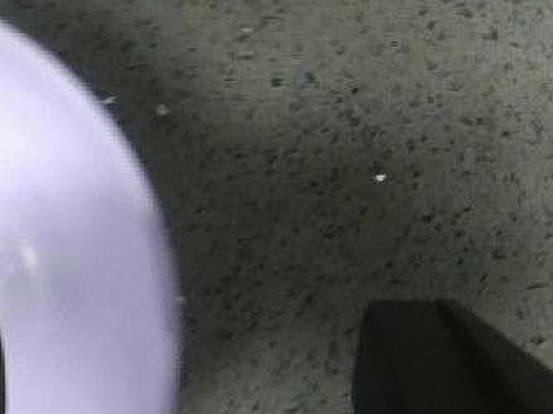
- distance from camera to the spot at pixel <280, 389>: 217 mm
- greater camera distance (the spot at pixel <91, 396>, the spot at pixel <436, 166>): the spot at pixel <436, 166>
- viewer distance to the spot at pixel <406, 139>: 223 mm
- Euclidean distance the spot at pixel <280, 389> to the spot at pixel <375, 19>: 101 mm
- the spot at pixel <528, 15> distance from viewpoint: 230 mm
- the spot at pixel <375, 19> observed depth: 222 mm
